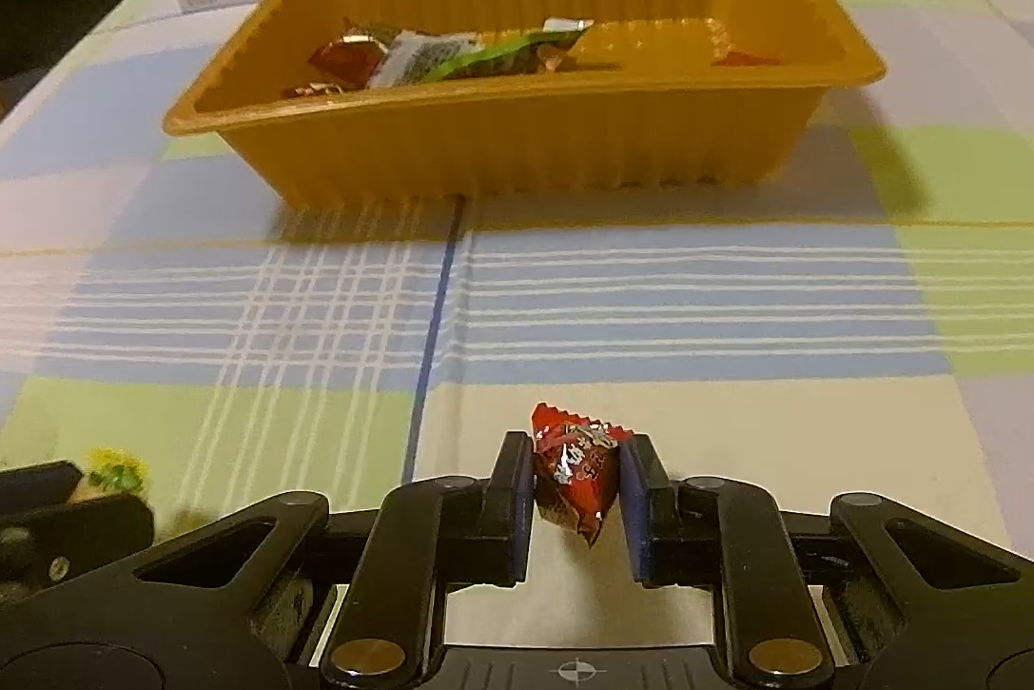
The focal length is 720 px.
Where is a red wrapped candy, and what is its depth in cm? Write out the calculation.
Location: (575, 473)
Opposite edges: (554, 522), (585, 416)
Apparent size = √((585 - 554)² + (522 - 416)²) = 110 px
Physical size ≈ 2.2 cm
Distance from the camera = focal length × physical size / apparent size = 720 × 2.2 / 110 = 14.4 cm
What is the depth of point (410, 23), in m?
0.397
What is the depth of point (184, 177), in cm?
32.0
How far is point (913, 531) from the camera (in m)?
0.079
